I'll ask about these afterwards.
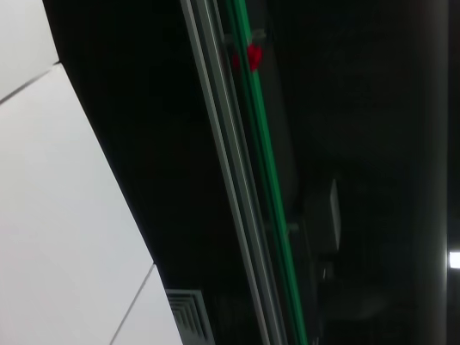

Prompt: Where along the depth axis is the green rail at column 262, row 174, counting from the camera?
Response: It's 6.5 feet away.

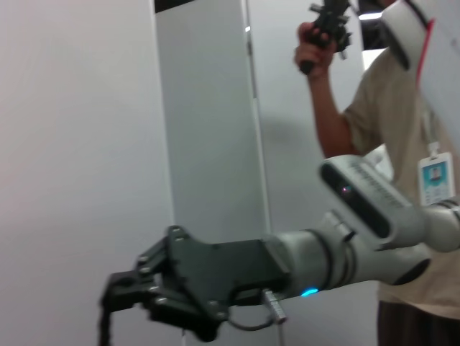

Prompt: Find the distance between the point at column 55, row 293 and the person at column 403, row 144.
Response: roughly 2.5 feet

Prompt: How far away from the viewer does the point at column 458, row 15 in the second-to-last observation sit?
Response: That's 5.9 feet.

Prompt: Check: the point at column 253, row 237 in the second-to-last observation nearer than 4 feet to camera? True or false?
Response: False

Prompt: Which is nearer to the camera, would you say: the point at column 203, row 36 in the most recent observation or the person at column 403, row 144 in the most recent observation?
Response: The person at column 403, row 144 in the most recent observation is in front.

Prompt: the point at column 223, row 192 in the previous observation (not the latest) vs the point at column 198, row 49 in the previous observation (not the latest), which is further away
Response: I'd go with the point at column 223, row 192 in the previous observation (not the latest).

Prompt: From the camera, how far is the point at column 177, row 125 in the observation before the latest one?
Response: The camera is 6.3 feet from the point at column 177, row 125 in the observation before the latest one.

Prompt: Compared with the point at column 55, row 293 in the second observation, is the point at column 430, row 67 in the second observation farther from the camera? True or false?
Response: False

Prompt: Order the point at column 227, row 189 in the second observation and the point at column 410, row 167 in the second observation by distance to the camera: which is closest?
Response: The point at column 410, row 167 in the second observation sits closer.

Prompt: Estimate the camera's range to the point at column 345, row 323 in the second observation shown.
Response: 4.1 feet from the camera.

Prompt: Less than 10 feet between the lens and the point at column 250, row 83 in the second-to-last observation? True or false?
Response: True

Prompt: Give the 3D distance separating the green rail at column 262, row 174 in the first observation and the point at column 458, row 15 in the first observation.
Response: Roughly 2.9 feet.

